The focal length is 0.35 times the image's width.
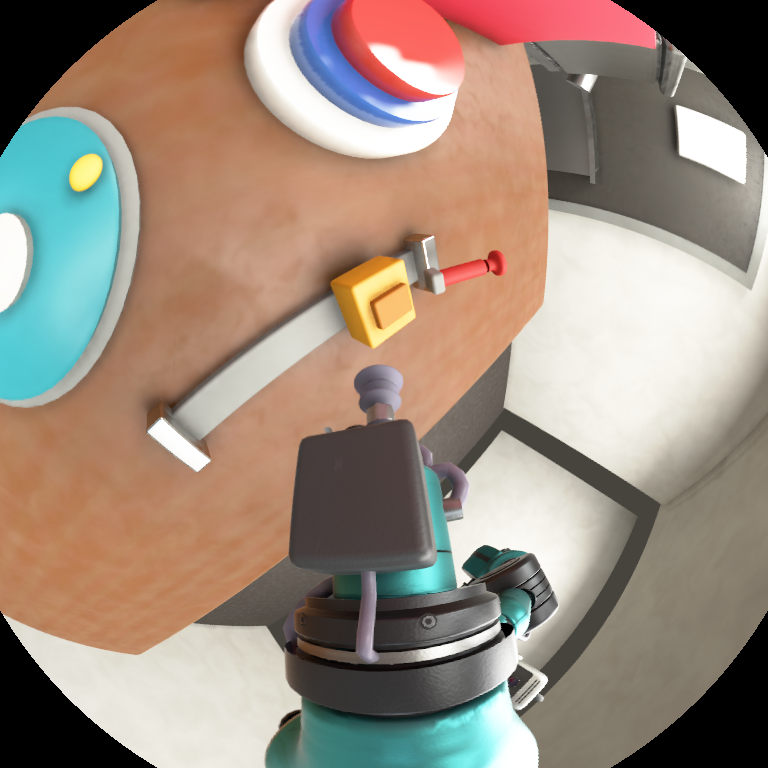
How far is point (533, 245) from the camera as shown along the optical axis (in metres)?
0.451

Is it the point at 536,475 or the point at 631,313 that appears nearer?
the point at 631,313

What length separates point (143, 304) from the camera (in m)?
0.123

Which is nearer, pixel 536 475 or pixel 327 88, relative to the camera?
pixel 327 88

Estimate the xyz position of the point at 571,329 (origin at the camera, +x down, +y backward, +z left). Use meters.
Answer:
(-0.571, -2.300, -1.963)

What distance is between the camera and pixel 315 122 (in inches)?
4.59

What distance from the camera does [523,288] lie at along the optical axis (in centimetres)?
49.2

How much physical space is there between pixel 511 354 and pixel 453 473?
3.589m

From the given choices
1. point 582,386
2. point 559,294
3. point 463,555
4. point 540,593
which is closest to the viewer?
point 540,593

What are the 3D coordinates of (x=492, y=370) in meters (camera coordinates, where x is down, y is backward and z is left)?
(-0.161, -3.032, -1.296)

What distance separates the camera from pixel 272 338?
19.3 cm

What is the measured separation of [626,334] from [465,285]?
2623 millimetres

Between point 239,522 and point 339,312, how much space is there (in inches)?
10.50

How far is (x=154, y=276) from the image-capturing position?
121mm

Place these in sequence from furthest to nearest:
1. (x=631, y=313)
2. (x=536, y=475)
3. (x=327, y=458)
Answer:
(x=536, y=475)
(x=631, y=313)
(x=327, y=458)

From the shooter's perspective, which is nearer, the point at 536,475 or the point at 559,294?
the point at 559,294

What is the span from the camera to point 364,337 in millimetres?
220

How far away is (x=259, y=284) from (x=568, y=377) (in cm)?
339.5

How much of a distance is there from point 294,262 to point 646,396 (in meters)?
3.288

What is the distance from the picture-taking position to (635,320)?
162.3cm

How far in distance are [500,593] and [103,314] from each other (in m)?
0.401

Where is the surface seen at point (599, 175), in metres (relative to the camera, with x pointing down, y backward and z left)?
(-1.555, -1.094, -1.607)

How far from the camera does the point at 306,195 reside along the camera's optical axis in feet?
0.542
